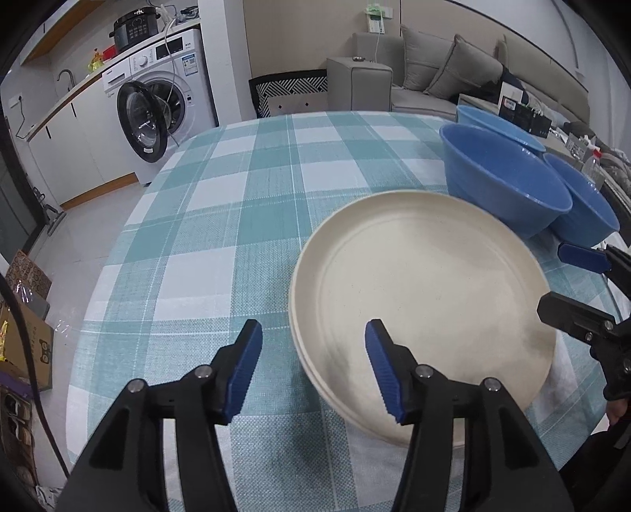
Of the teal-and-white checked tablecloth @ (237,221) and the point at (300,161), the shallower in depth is the teal-and-white checked tablecloth @ (237,221).
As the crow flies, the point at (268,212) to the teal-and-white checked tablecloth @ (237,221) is 3.6 cm.
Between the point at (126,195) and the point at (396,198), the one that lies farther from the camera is the point at (126,195).
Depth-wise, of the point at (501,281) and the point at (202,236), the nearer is the point at (501,281).
